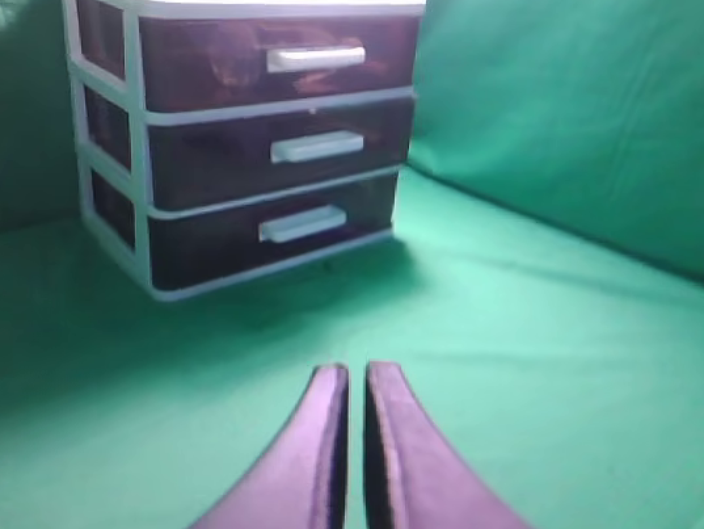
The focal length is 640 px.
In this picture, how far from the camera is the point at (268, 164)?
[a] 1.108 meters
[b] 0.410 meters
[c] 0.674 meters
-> [c]
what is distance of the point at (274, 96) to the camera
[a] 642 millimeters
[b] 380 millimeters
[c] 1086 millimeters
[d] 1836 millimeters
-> [a]
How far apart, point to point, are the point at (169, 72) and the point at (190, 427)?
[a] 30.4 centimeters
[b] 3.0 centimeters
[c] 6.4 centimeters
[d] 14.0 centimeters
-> [a]
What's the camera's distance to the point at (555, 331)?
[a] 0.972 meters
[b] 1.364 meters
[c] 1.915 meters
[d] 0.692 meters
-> [d]
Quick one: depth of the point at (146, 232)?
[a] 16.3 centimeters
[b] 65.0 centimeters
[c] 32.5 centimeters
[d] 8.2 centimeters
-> [b]
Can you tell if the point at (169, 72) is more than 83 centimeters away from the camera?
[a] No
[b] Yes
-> [a]
